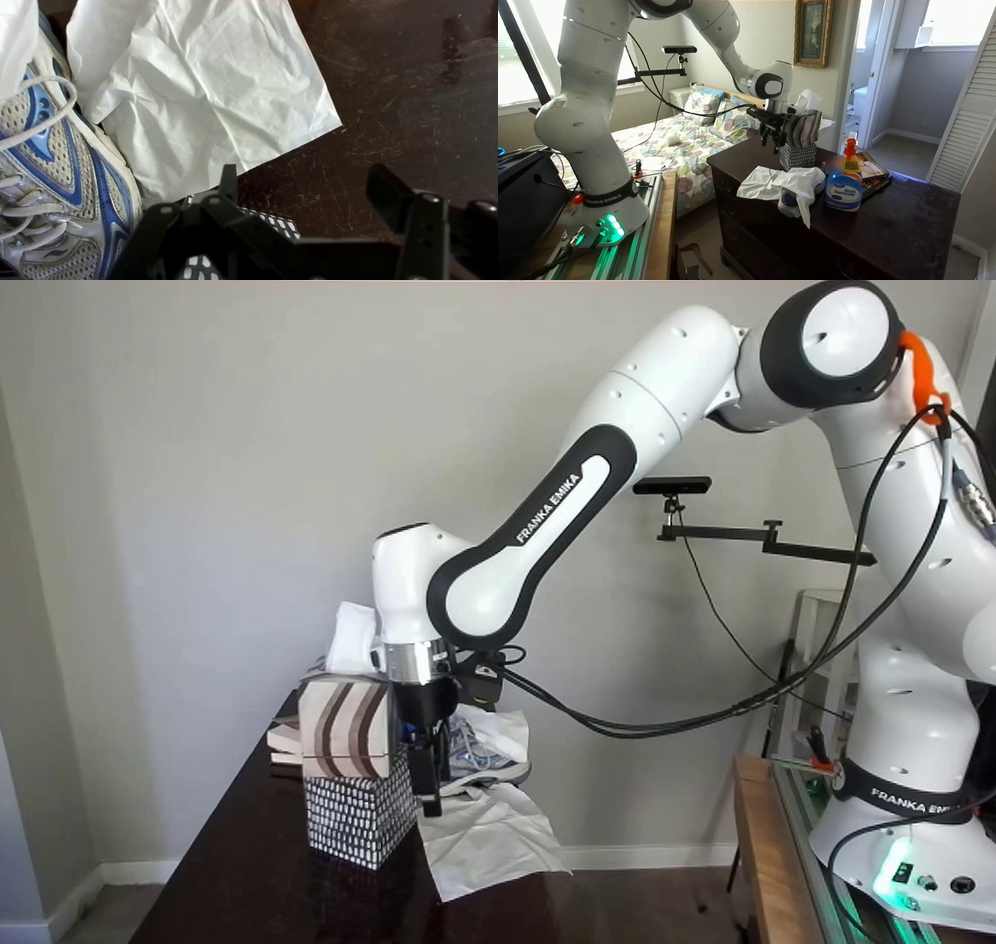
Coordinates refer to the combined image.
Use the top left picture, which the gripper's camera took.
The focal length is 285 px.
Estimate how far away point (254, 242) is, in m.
0.087
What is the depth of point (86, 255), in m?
0.220
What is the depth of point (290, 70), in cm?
25.2
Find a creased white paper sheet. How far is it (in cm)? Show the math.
Pixel: (209, 93)
Endpoints: (88, 119), (296, 23)
Size in pixels = √((296 - 88)² + (119 - 23)²) = 229 px
True size ≈ 19.5 cm
Distance from the camera = focal length × true size / size in pixels = 285 × 19.5 / 229 = 24.3 cm
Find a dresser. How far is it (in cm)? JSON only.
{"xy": [392, 116], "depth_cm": 27.0}
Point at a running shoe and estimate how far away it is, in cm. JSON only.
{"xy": [78, 174], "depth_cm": 20.8}
